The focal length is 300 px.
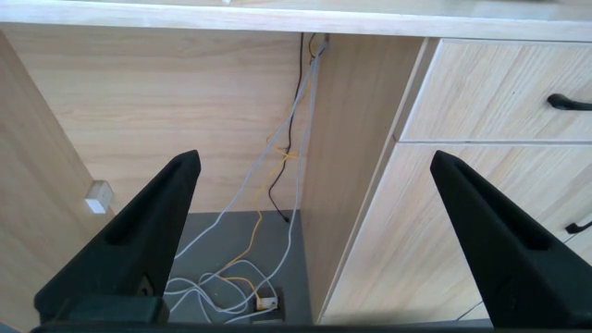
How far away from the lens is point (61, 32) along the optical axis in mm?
723

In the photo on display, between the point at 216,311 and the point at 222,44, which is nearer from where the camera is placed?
the point at 222,44

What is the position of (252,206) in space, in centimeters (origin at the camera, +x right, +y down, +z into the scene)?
(-17.4, 11.0, 123.1)

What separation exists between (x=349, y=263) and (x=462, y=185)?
51.2 centimetres

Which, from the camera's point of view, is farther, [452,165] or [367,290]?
[367,290]

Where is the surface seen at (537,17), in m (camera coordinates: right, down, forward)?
(0.208, -0.141, 0.268)

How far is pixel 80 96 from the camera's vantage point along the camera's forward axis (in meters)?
0.840

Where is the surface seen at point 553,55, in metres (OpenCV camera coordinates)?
(0.242, -0.118, 0.295)

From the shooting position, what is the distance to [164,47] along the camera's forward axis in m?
0.760

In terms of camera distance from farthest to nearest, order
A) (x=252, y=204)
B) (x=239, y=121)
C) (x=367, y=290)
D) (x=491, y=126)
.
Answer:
(x=252, y=204), (x=239, y=121), (x=367, y=290), (x=491, y=126)

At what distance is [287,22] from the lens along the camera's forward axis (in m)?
0.249

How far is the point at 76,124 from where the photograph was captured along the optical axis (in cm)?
90.2

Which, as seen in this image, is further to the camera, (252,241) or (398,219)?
(252,241)

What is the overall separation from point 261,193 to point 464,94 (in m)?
0.920

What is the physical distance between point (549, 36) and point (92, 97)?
970mm

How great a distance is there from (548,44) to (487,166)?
0.542 feet

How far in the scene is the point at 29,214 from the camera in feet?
2.552

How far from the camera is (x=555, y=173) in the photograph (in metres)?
0.433

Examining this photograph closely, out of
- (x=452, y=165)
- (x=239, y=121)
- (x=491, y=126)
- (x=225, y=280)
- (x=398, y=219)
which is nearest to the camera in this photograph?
(x=452, y=165)

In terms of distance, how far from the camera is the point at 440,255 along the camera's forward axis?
23.49 inches

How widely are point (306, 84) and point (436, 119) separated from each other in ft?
1.763

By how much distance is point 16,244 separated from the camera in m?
0.747

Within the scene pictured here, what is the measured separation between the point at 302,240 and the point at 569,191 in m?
0.829
